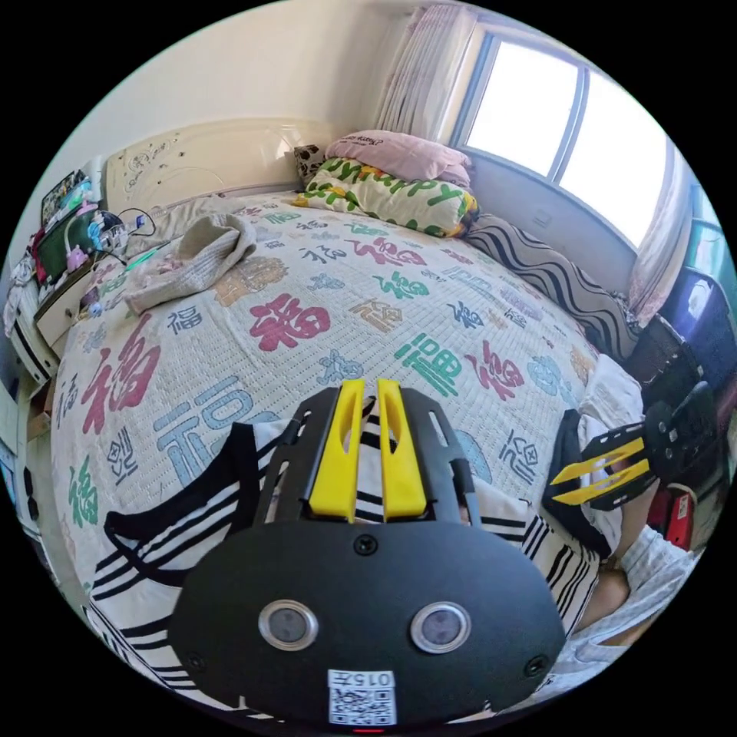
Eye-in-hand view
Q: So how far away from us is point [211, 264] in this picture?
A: 32.7 centimeters
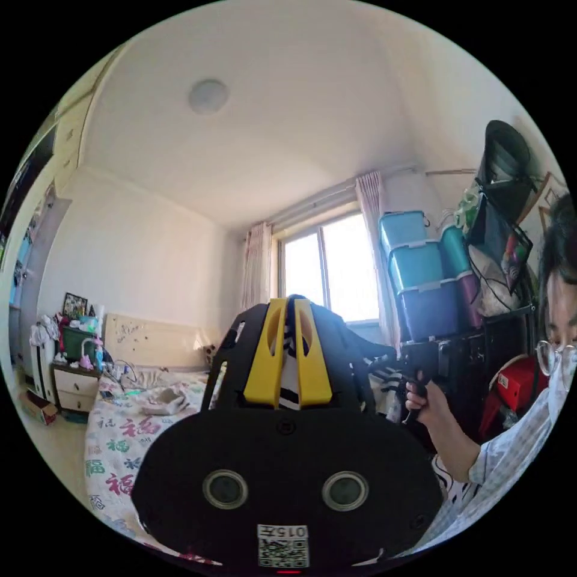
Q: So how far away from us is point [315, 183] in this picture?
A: 208.8 centimeters
